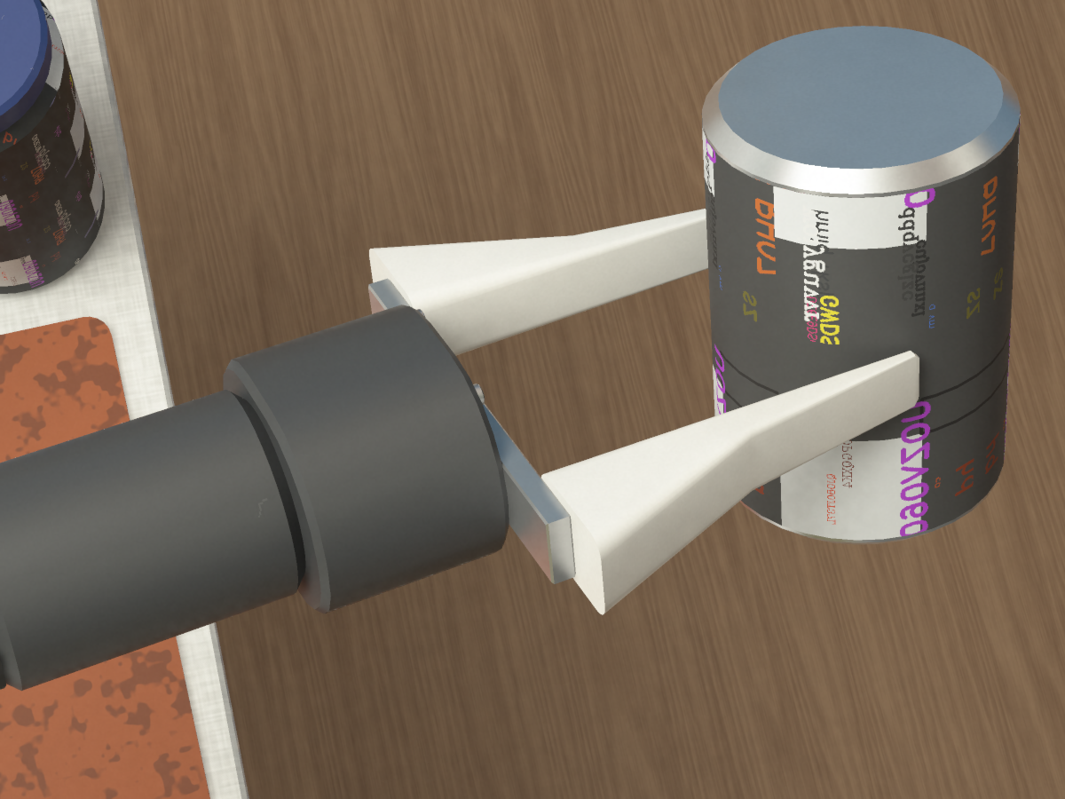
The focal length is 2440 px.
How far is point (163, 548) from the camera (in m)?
0.526
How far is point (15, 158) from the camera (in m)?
0.840
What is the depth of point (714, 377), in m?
0.614
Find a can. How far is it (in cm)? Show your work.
Position in the image: (866, 264)
Opposite edges: (861, 26), (861, 543)
Apparent size = 543 - 26 = 517 px
Actual size: about 12.7 cm
Depth = focal length * actual size / apparent size = 2440 * 12.7 / 517 = 59.9 cm
